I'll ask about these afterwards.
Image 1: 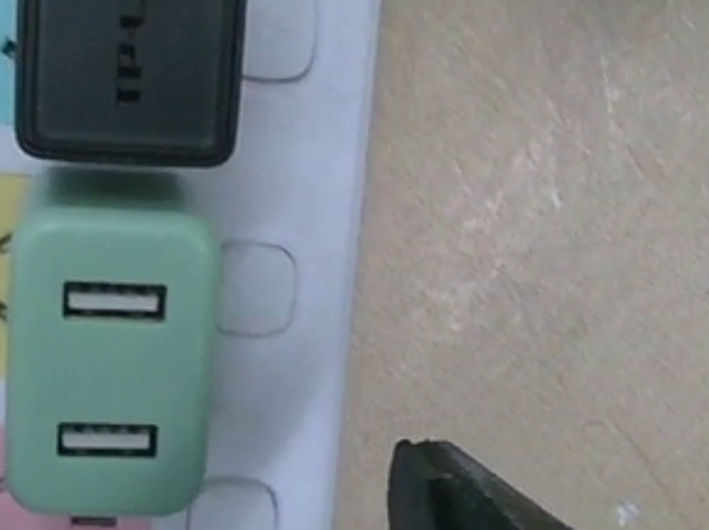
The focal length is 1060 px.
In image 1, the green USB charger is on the left.
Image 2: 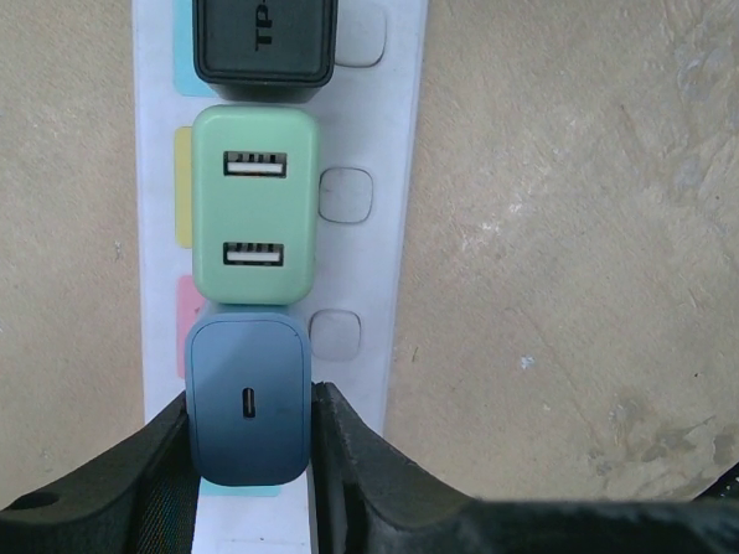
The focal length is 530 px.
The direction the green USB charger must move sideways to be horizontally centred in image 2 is right.
